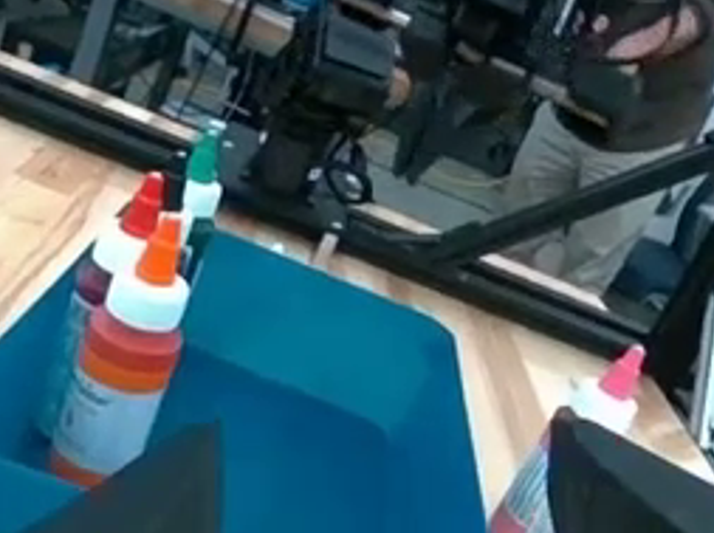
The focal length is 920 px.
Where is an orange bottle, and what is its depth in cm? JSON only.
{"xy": [114, 393], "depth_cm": 33.0}
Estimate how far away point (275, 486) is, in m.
0.42
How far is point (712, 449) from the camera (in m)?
0.69
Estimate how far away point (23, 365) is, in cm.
34.5
